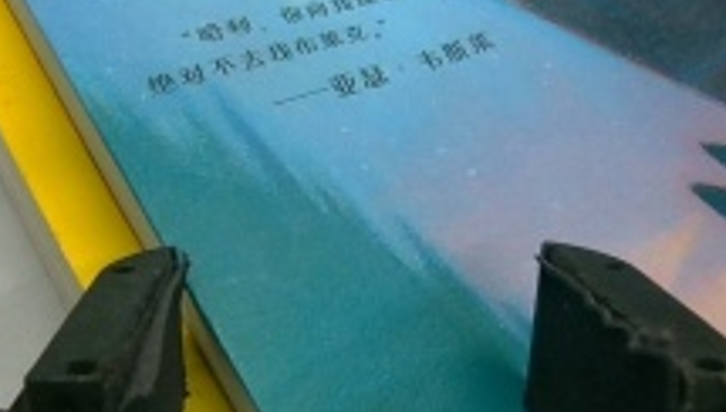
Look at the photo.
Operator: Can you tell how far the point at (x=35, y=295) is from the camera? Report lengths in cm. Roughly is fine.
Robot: 13
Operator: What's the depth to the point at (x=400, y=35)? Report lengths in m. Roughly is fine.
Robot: 0.12
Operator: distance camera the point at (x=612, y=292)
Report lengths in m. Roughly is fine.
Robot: 0.08
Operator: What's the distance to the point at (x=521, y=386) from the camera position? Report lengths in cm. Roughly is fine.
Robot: 9
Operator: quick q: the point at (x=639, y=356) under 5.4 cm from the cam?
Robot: Nope.
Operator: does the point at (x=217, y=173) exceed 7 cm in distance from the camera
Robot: Yep.
